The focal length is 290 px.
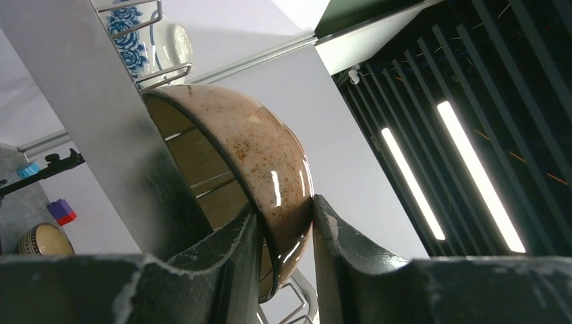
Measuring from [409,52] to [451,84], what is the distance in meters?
0.372

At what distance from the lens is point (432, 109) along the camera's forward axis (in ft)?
7.438

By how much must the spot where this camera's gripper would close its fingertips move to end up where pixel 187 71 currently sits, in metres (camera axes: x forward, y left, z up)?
(0.151, 0.105, 0.112)

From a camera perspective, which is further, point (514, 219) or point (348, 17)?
point (514, 219)

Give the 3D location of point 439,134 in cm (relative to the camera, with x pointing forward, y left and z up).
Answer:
(228.0, -117.1, 22.1)

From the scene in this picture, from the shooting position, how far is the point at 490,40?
5.570 ft

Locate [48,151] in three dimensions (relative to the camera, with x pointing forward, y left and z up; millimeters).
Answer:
(802, 674, 31)

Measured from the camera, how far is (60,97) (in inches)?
4.34

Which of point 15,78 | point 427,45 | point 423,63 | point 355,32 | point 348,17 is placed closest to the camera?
point 15,78

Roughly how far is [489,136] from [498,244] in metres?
1.034

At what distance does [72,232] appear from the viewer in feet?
2.577

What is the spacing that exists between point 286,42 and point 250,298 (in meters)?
1.013

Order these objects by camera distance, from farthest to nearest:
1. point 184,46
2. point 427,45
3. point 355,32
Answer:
1. point 427,45
2. point 355,32
3. point 184,46

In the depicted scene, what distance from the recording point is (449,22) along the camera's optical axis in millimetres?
1771

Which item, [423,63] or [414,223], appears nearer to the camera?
[423,63]

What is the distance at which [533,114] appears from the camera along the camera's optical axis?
5.116ft

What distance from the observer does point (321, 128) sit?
1.012 metres

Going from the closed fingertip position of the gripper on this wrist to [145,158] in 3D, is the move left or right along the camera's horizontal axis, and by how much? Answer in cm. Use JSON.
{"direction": "left", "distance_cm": 5.9}

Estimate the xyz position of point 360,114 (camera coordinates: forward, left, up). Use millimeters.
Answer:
(3006, -723, 499)

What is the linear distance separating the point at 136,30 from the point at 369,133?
9.765ft

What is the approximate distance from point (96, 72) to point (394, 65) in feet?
8.367

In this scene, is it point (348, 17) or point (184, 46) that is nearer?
point (184, 46)

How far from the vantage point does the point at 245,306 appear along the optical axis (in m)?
0.079

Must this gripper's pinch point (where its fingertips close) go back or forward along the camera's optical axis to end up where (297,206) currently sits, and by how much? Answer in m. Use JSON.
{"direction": "back", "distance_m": 0.020}

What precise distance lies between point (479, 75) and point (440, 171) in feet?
2.843

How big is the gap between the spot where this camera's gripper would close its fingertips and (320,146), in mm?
861

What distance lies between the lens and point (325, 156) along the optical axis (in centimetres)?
100.0
